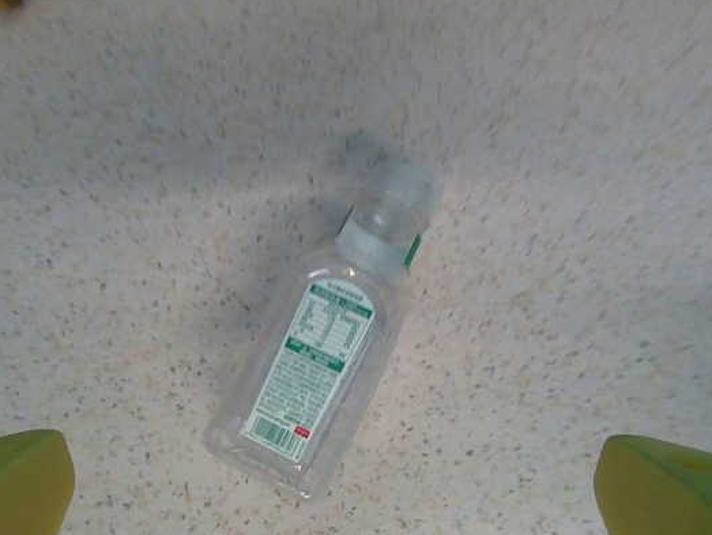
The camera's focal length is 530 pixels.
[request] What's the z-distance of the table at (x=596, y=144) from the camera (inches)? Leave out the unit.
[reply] 13
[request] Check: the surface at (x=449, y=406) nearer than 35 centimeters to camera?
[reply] yes
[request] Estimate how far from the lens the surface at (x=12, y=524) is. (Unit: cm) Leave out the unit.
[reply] 8
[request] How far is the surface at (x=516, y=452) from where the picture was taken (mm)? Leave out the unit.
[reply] 272
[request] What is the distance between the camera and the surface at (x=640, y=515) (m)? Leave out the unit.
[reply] 0.08
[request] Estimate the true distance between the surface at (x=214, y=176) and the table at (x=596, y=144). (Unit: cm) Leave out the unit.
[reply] 23
